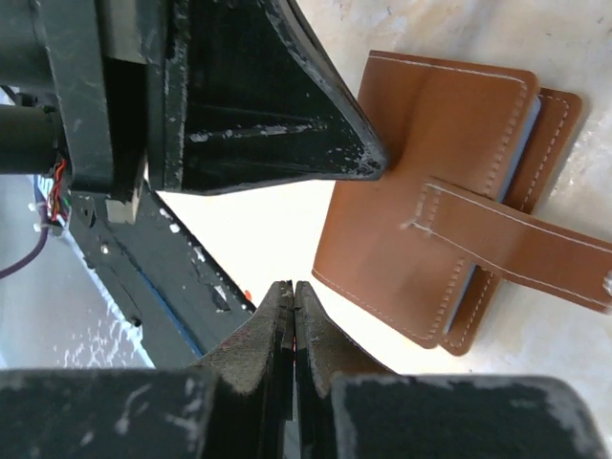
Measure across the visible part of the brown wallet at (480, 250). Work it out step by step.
Physical size ~ 10.6 cm
Endpoints: (453, 353), (528, 71)
Apparent size = sqrt((528 - 453)**2 + (353 - 71)**2) = 292 px
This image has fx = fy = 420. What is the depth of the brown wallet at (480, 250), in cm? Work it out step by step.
Depth = focal length * physical size / apparent size = 420 * 10.6 / 292 = 15.2 cm
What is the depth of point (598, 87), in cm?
13.2
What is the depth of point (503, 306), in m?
0.16
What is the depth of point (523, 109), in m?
0.13
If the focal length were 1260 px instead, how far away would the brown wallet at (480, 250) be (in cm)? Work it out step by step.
Depth = focal length * physical size / apparent size = 1260 * 10.6 / 292 = 45.7 cm
